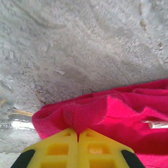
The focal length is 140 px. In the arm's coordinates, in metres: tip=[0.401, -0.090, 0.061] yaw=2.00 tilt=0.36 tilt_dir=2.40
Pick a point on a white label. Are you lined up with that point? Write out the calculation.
White label: at (160, 124)
Where the gripper would land: (62, 106)
Error right in the image ≈ 0.088 m
Error up in the image ≈ -0.017 m
Image right, in the arm's axes = (cos(yaw), sin(yaw)) = (cos(2.00), sin(2.00)) = (-0.416, 0.909)
Image up, in the arm's axes = (-sin(yaw), cos(yaw)) = (-0.909, -0.416)
Move = error right * image right + error up * image up = 0.088 * (-0.416, 0.909) + (-0.017) * (-0.909, -0.416) = (-0.021, 0.087) m
Target = tip + move = (0.401, -0.090) + (-0.021, 0.087) = (0.380, -0.003) m
Length of the move = sqrt((-0.021)^2 + 0.087^2) = 0.089 m
Lined up (within 0.02 m)? 0.089 >= 0.02, so no
